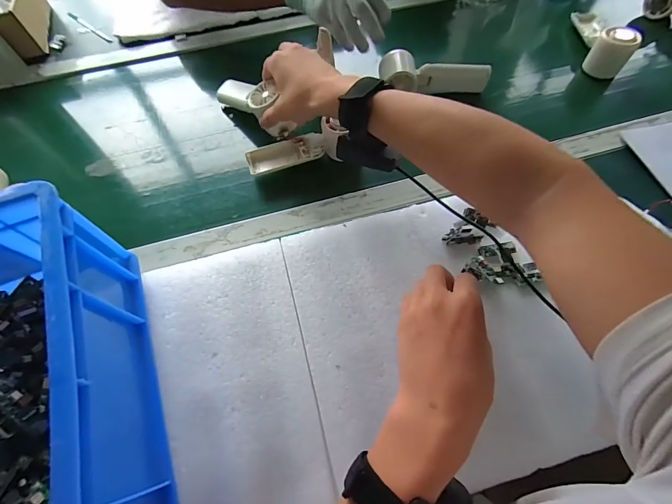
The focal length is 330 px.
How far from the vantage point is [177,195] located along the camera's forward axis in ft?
1.526

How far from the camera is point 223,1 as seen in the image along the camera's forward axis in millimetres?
546

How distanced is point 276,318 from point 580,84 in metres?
0.650

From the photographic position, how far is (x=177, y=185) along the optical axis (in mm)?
471

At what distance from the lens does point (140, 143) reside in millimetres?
509

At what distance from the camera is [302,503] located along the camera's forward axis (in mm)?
269

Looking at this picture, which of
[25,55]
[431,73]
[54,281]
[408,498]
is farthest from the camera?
[25,55]

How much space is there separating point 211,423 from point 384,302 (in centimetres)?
19.5

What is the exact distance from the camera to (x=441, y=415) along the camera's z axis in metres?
0.219

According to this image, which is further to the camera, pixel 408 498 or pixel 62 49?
pixel 62 49

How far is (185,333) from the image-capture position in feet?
1.094

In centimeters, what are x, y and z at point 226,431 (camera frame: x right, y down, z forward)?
(-9.6, 15.8, 29.1)

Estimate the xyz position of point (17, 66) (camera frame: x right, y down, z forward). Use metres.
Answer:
(-0.554, -0.322, 0.575)

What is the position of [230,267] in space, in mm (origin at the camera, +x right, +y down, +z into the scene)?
(-116, 17, 364)

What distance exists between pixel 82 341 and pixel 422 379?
0.239m

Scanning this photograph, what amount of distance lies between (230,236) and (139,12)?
1.943 feet

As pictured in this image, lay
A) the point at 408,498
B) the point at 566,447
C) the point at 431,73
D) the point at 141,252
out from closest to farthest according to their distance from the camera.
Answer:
the point at 408,498 → the point at 566,447 → the point at 141,252 → the point at 431,73

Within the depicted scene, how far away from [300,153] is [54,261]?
1.017 feet

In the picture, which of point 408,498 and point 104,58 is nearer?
point 408,498

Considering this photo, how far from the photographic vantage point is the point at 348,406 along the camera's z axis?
0.981 ft

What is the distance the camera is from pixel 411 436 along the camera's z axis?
21.9 centimetres

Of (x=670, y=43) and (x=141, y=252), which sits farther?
(x=670, y=43)

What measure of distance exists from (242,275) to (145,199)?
0.731ft
